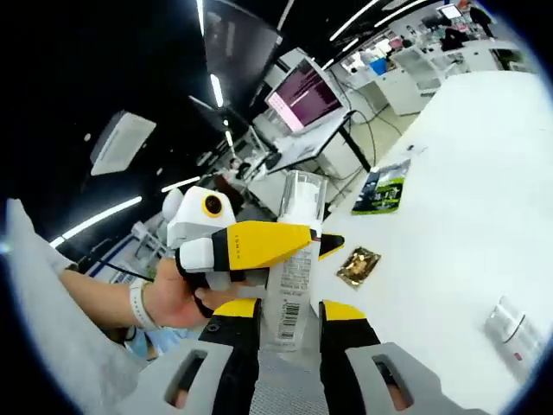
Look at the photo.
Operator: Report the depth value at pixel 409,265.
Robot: Maybe 0.199 m.
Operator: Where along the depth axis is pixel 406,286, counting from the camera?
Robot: 0.183 m, roughly.
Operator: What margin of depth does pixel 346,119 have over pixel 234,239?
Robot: Pixel 346,119 is 0.407 m farther back.
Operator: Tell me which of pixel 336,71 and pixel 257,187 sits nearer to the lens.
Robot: Pixel 257,187 is the nearer one.
